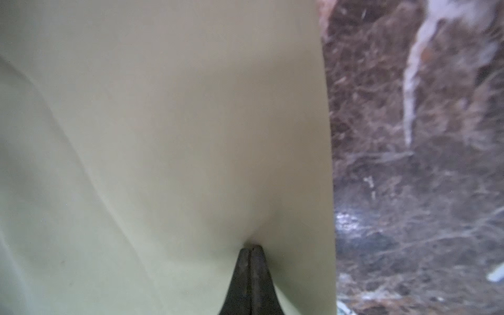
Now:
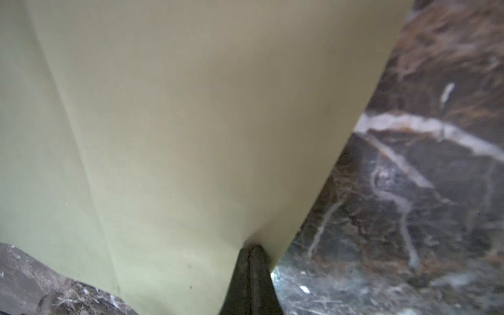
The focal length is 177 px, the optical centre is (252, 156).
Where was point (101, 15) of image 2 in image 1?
[187, 228]
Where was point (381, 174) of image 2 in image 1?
out of view
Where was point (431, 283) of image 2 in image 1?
out of view
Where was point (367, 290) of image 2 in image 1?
out of view
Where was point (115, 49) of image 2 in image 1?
[192, 250]
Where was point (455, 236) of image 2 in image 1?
out of view
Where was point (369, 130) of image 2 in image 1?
out of view
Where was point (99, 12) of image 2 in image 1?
[186, 226]
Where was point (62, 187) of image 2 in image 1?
out of view
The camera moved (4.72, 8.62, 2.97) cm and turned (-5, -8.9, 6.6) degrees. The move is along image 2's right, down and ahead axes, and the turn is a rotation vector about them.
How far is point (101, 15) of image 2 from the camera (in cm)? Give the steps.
Same point in image 1: (187, 228)
Lens distortion: small, but non-square pixels can throw off triangulation
Depth by eye: about 7.3 cm
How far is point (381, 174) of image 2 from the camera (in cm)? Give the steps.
Same point in image 1: out of view, so can't triangulate
Depth by eye: about 6.6 cm
